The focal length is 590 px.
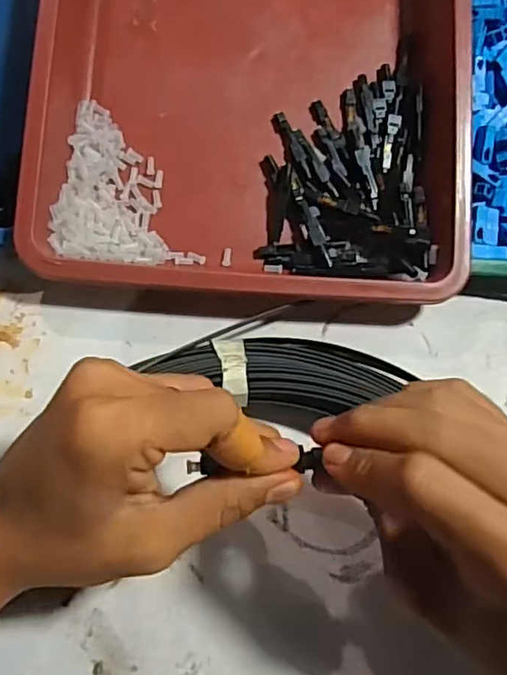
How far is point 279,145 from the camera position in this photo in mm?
392

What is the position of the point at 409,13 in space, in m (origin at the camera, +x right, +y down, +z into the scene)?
(0.111, -0.231, 0.403)

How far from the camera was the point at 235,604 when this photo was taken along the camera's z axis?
11.68 inches

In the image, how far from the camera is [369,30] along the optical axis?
406 mm

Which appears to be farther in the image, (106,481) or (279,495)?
(279,495)

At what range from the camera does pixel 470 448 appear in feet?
0.689

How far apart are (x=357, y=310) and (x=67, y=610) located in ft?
0.770

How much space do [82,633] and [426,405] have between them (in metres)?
0.190

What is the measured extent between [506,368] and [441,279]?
7.3 centimetres

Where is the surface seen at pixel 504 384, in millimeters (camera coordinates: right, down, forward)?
(152, 27, 370)

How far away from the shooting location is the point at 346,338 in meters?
0.371

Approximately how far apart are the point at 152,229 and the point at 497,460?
0.253 metres

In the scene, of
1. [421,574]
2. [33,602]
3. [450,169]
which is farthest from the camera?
[450,169]

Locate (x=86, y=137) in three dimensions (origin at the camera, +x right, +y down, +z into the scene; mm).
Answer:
(-109, -132, 369)

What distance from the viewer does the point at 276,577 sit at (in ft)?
1.002

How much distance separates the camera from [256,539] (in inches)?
12.25

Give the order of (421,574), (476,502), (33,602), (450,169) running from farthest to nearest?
(450,169) → (33,602) → (421,574) → (476,502)

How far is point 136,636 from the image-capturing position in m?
0.286

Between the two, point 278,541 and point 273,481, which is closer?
point 273,481

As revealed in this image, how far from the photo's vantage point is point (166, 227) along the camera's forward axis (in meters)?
0.382

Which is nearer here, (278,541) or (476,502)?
(476,502)

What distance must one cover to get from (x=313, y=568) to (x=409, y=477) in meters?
0.133

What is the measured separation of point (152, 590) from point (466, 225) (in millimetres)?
265
